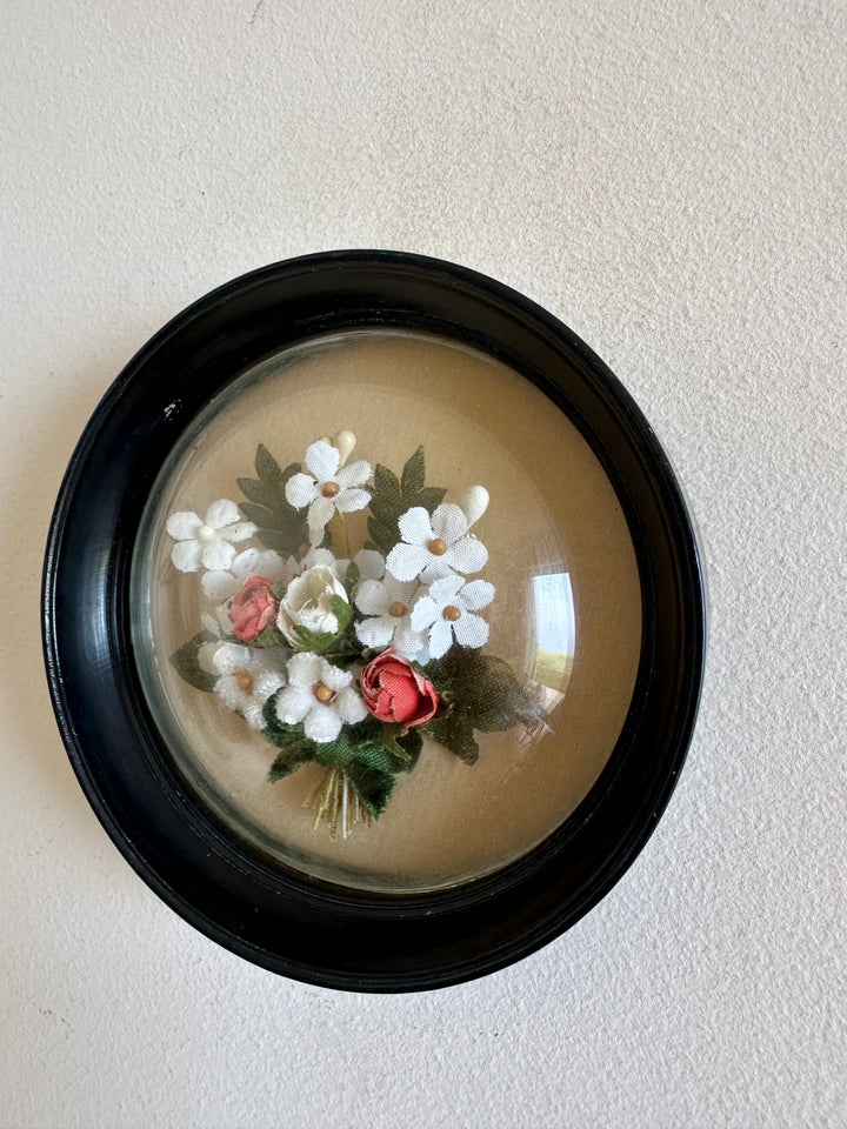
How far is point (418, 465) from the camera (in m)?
0.156
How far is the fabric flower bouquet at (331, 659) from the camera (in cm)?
14.6
